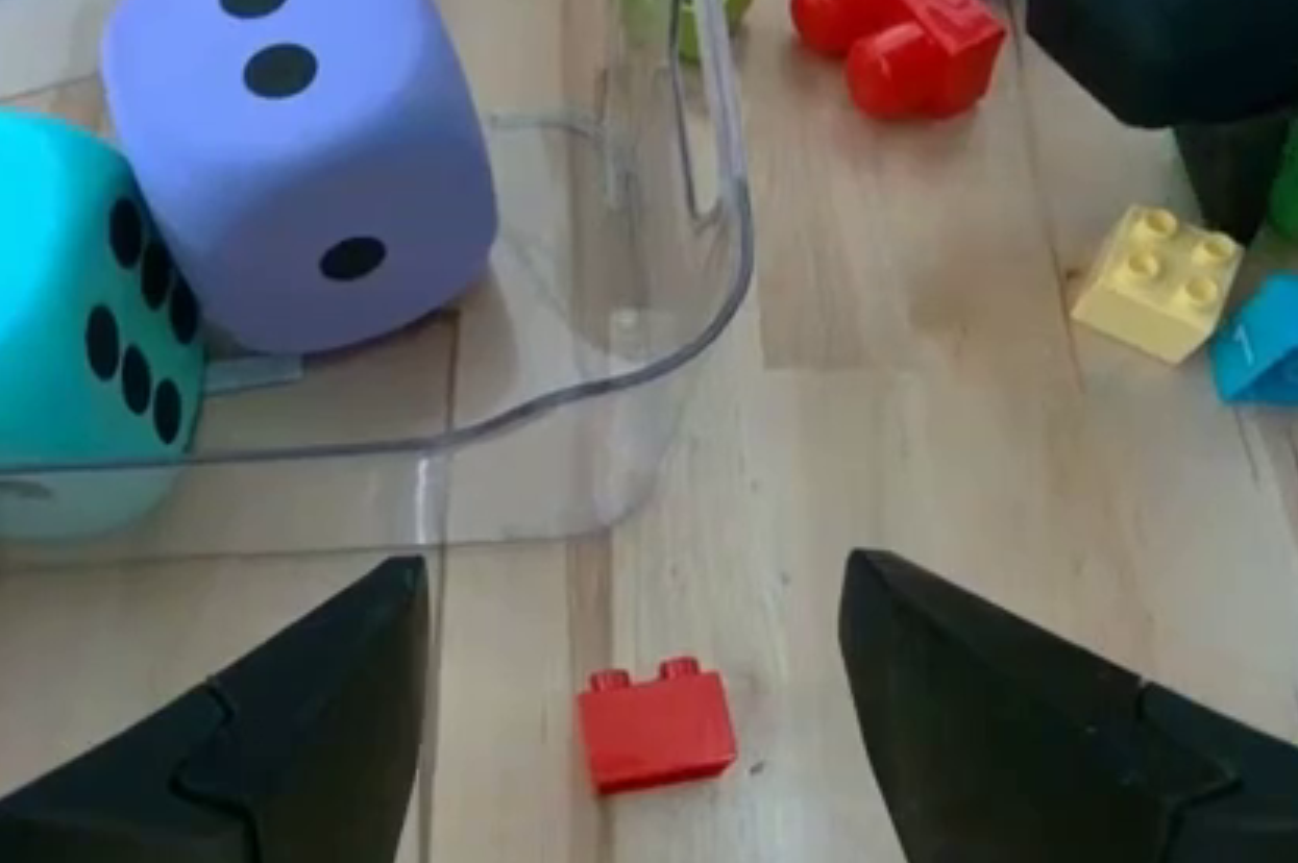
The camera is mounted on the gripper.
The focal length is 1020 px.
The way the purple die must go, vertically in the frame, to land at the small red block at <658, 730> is down.
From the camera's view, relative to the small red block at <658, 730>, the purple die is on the left.
